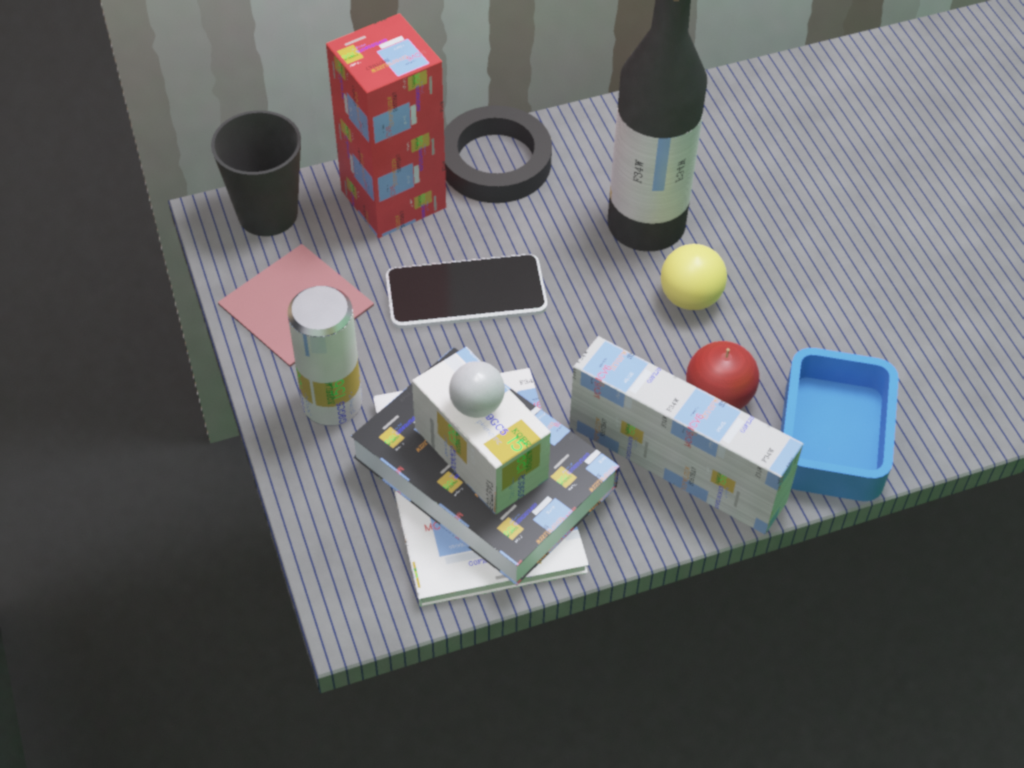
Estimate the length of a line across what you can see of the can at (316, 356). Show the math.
True span ≈ 5.2 cm
Endpoints: (294, 359), (356, 351)
Span in the image = √((356 - 294)² + (359 - 351)²) = 63 px
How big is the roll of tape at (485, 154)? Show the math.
True span ≈ 10.3 cm
Endpoints: (445, 154), (551, 154)
Span in the image = 551 - 445 = 106 px
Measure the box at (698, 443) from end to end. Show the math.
True span ≈ 20.0 cm
Endpoints: (573, 378), (789, 491)
Span in the image = √((789 - 573)² + (491 - 378)²) = 244 px
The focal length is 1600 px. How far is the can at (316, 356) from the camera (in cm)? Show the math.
Depth = focal length × true span / span in the image = 1600 × 5.2 / 63 = 132.1 cm
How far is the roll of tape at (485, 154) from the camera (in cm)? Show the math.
Depth = focal length × true span / span in the image = 1600 × 10.3 / 106 = 155.5 cm
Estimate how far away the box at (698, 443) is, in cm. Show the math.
Depth = focal length × true span / span in the image = 1600 × 20.0 / 244 = 131.1 cm
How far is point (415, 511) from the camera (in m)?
1.32
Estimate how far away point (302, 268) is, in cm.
149.3
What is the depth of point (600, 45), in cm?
183.0
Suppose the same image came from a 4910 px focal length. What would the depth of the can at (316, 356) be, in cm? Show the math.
Depth = focal length × true span / span in the image = 4910 × 5.2 / 63 = 405.3 cm
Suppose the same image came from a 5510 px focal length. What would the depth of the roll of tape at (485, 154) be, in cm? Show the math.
Depth = focal length × true span / span in the image = 5510 × 10.3 / 106 = 535.4 cm
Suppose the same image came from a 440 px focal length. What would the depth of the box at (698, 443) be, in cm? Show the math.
Depth = focal length × true span / span in the image = 440 × 20.0 / 244 = 36.1 cm
